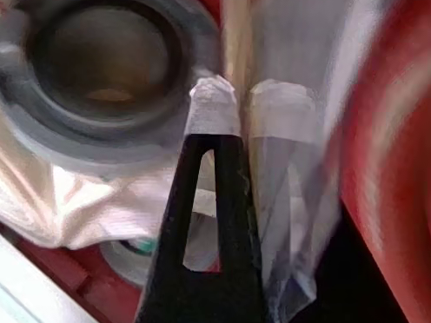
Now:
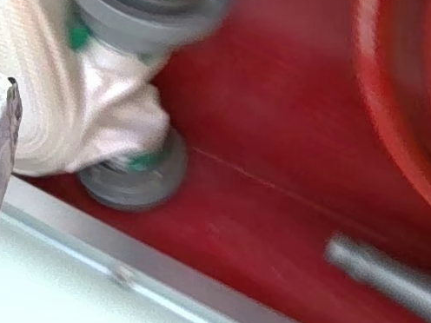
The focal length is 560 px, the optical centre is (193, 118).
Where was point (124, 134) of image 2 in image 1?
[136, 215]
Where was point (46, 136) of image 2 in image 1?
[32, 222]
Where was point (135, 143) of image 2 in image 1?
[143, 230]
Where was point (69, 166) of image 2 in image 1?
[71, 245]
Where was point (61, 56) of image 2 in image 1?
[12, 160]
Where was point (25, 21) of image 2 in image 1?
out of view
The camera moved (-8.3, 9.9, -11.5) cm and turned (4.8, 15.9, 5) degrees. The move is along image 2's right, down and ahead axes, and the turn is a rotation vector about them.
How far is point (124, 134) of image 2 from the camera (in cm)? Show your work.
Match in image 1: (136, 215)
Lens distortion: small
Without the rotation = (136, 215) rotated by (-4.8, -15.9, -5) degrees = (-21, 285)
Disparity in y = 285 − 134 = 151 px
Pixels from centre = 285 − 118 = 167 px
Depth = (focal length × move down − pixels from centre × move ahead) ÷ disparity = (560 × 9.9 − 167 × (-11.5)) ÷ 151 = (5544 − (-1920.5)) ÷ 151 = 7464.5 ÷ 151 = 49.4 cm
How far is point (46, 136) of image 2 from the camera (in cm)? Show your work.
Match in image 1: (32, 222)
Lens distortion: small
Without the rotation = (32, 222) rotated by (-4.8, -15.9, -5) degrees = (-148, 312)
Disparity in x = -148 − 46 = -194 px
Pixels from centre = -148 − 193 = -341 px
Depth = (focal length × move right − pixels from centre × move ahead) ÷ disparity = (560 × (-8.3) − (-341) × (-11.5)) ÷ (-194) = (-4648 − 3921.5) ÷ (-194) = -8569.5 ÷ (-194) = 44.2 cm
